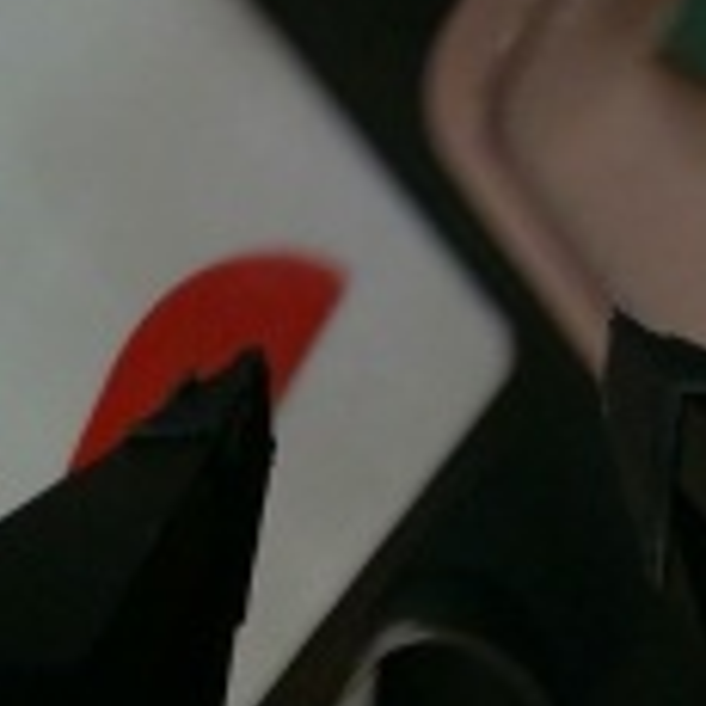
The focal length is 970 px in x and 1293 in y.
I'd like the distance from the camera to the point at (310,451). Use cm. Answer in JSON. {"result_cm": 24.7}
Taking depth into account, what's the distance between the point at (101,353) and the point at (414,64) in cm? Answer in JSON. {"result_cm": 9.8}
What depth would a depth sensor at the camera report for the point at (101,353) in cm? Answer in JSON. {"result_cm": 25.3}
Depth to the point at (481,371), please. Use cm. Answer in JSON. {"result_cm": 23.6}
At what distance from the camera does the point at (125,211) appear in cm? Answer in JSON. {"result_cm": 24.6}
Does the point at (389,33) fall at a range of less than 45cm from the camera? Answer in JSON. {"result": true}
